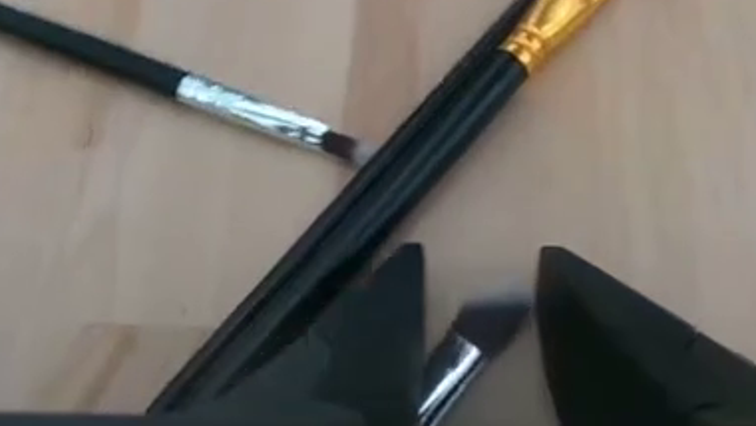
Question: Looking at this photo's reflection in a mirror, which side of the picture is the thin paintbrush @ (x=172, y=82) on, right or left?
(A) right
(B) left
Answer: (A) right

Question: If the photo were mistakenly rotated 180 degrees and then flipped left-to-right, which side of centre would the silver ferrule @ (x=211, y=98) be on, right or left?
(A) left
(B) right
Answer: (A) left

